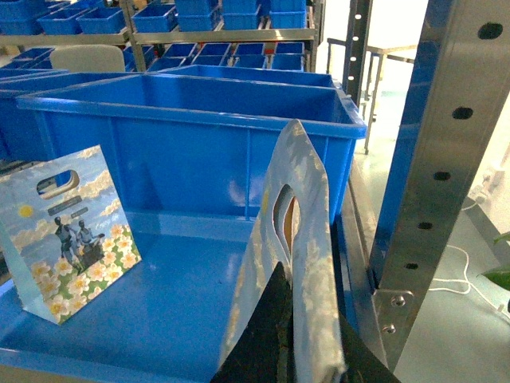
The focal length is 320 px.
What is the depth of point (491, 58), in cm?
19.7
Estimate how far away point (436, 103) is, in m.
0.22
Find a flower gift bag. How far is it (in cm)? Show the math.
Pixel: (68, 243)
Edge pixels: (38, 164), (89, 302)
Apparent span = √((89 - 38)² + (302 - 164)²) = 147 px
Real span ≈ 15.5 cm
Depth = focal length × real span / apparent span = 320 × 15.5 / 147 = 33.7 cm
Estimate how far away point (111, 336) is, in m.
0.31
